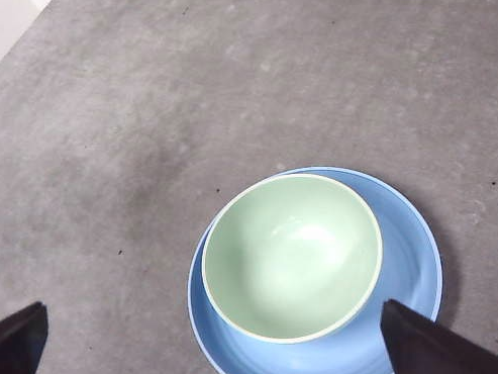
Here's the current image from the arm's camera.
Prompt: Sideways adjustment for the plate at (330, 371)?
(A) right by 84 mm
(B) left by 84 mm
Response: A

Prompt: Sideways adjustment for the green bowl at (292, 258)?
(A) left by 67 mm
(B) right by 67 mm
Response: B

Prompt: Would the green bowl remain out ahead of the end effector after it moves 610 mm forward?
(A) Yes
(B) No
Response: B

Prompt: Tell me the along-axis distance from the gripper's tips to the plate.
(A) 162 mm
(B) 99 mm
(C) 266 mm
Response: A

